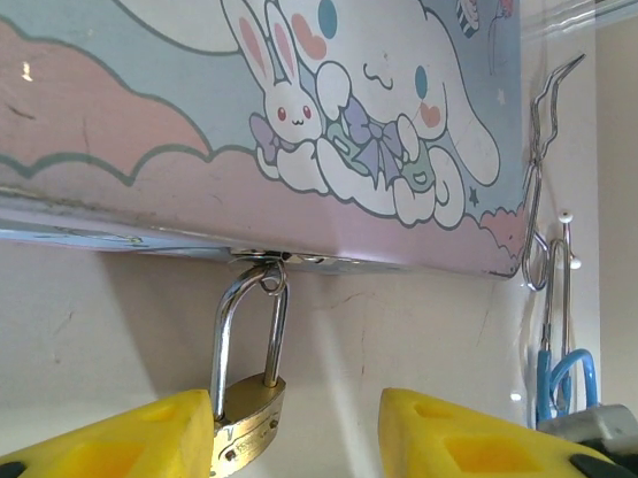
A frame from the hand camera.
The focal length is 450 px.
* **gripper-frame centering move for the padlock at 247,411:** 1.4 centimeters to the left / 3.2 centimeters down
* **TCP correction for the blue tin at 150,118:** 2.0 centimeters to the left / 6.1 centimeters up
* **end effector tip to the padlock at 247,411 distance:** 4.6 centimeters
